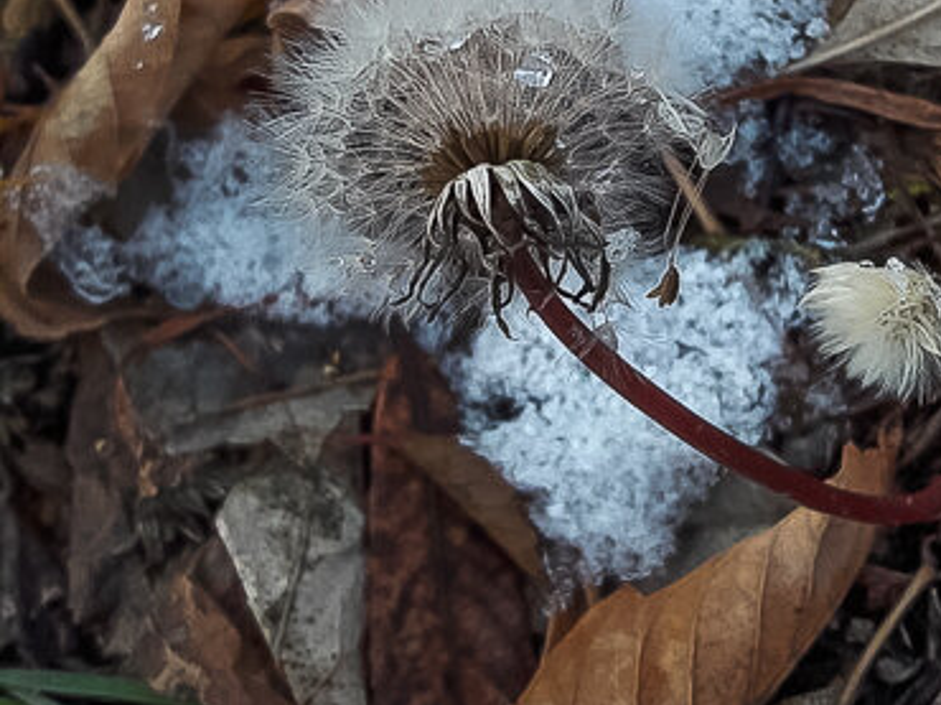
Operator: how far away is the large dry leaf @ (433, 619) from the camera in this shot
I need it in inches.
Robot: 9.9 in
